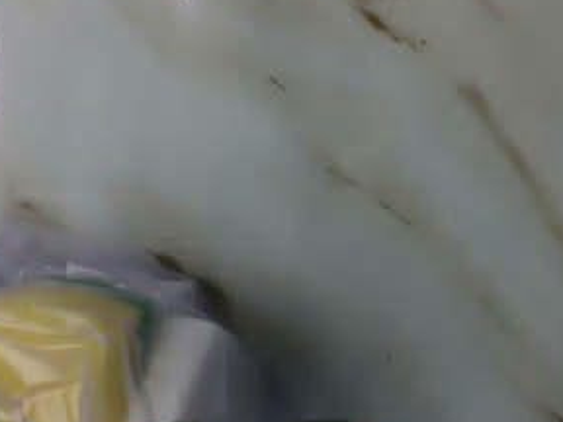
Input: Give me the depth of point (40, 0).
Output: 0.373 meters
Input: If I'm looking through this camera, how far away is point (389, 327)?
Output: 0.378 meters
Input: 0.21 meters — is point (419, 110) closer than that to the camera?
Output: no
Input: I want to know how far point (415, 233) is from the camera.
Output: 0.359 meters
Input: What distance separates point (397, 12) from the camera?
Output: 0.331 meters
Input: What's the z-distance of point (133, 55) from the camera?
Output: 0.369 meters
